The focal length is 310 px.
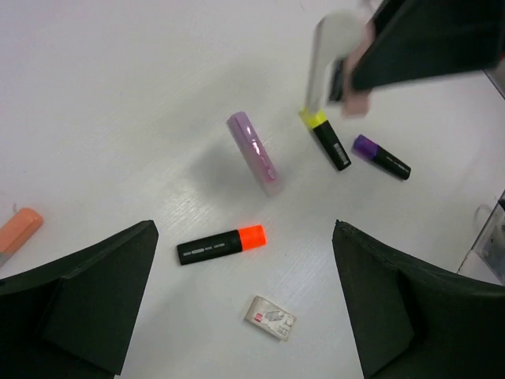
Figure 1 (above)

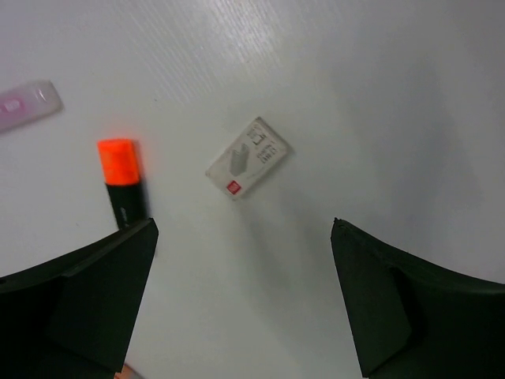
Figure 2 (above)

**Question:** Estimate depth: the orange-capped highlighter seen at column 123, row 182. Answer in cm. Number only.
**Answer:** 23.3

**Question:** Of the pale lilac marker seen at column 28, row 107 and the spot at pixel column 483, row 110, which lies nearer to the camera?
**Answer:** spot at pixel column 483, row 110

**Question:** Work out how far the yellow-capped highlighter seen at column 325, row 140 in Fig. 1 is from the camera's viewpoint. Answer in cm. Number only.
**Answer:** 43.7

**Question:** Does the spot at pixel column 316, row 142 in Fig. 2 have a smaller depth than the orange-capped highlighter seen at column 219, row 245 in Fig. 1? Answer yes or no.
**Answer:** yes

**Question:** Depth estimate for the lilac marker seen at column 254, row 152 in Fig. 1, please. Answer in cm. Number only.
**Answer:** 39.8

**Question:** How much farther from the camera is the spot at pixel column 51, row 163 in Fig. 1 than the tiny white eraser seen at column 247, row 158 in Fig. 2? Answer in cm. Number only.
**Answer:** 11.3

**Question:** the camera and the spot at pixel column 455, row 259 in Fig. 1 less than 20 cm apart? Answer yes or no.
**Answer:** no

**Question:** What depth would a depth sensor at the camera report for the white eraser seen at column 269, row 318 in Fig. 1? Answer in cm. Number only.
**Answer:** 36.3

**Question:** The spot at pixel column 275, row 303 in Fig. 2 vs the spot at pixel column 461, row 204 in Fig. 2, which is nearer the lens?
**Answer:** spot at pixel column 461, row 204 in Fig. 2

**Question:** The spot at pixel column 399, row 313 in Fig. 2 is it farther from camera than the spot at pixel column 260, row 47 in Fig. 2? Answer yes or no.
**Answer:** no

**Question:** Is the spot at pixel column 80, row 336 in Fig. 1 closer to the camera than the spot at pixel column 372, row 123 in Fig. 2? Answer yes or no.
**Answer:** yes

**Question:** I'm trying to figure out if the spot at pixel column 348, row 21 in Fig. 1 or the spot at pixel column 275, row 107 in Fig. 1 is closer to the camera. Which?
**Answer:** spot at pixel column 348, row 21 in Fig. 1

